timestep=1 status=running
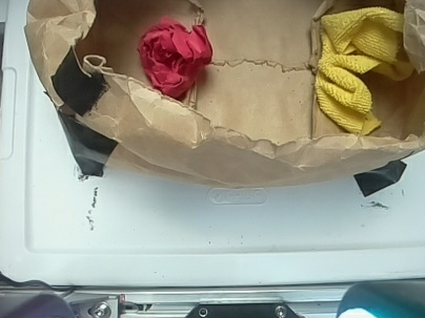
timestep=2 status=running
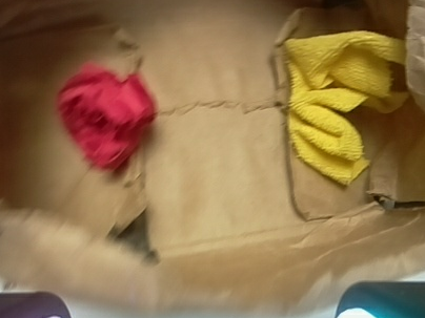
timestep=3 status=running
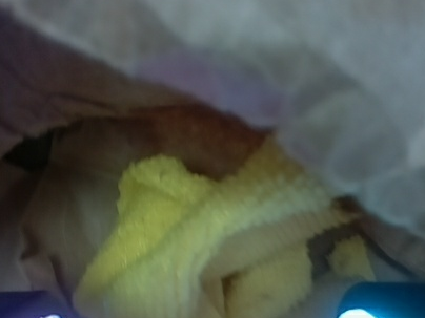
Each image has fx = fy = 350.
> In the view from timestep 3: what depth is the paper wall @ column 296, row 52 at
around 30mm
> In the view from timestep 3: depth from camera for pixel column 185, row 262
around 60mm
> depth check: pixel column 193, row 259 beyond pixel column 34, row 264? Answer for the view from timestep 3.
no
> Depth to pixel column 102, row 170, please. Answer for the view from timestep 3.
around 117mm
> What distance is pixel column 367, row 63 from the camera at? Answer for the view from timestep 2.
around 205mm
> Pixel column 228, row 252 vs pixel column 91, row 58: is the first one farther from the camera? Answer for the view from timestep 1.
yes
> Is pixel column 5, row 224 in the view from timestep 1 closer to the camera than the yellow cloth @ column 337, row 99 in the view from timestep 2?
no
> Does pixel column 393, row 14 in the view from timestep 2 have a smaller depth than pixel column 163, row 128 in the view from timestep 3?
no
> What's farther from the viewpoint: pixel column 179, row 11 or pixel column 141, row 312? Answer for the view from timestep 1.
pixel column 179, row 11
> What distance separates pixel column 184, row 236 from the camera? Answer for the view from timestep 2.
around 224mm
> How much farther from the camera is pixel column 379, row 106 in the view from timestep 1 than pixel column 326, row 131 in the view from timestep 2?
79mm
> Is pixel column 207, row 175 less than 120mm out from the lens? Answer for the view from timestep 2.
no
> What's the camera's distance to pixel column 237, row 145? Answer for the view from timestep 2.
around 243mm
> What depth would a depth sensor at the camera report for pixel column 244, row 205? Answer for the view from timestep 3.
around 58mm
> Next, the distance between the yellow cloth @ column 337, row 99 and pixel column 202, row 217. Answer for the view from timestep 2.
around 112mm
